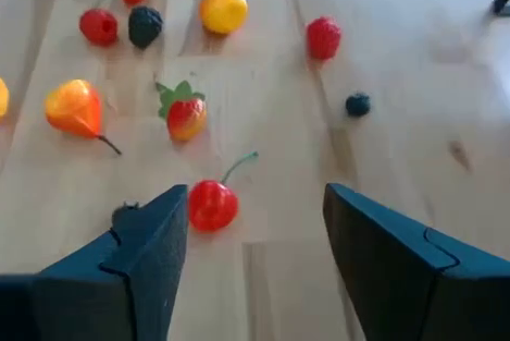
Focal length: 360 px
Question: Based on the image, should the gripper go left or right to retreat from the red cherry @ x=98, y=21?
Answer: right

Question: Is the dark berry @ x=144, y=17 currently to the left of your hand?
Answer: yes

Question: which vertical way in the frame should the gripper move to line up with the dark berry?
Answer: up

